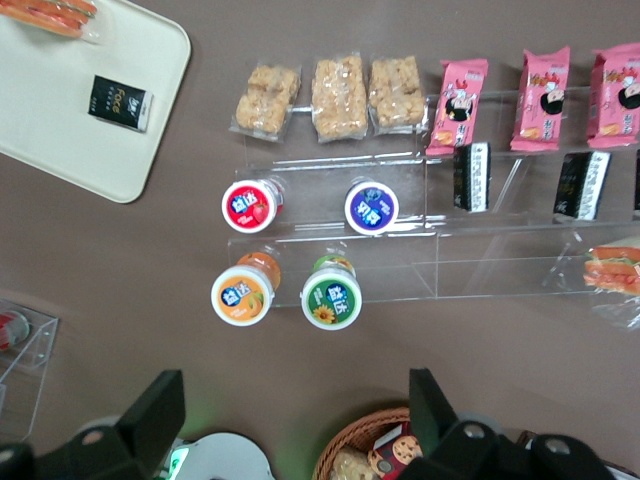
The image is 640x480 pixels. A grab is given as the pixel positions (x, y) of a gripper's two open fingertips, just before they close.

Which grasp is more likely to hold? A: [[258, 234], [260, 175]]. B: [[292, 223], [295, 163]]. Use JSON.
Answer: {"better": "A", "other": "slips"}

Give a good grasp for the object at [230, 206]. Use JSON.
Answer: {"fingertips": [[241, 172], [268, 235]]}

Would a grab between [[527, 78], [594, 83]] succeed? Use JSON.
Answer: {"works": false, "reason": "finger_hits_object"}

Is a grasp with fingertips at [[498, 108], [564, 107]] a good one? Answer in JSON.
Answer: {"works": true}

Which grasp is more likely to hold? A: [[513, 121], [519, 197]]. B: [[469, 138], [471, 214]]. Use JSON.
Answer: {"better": "B", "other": "misses"}

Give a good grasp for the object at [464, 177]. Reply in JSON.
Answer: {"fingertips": [[443, 186], [494, 165]]}

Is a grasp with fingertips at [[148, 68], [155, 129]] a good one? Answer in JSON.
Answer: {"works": false, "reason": "slips"}

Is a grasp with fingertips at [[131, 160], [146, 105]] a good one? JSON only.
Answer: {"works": false, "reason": "finger_hits_object"}

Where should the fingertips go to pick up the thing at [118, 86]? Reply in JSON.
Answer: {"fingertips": [[119, 130], [130, 78]]}

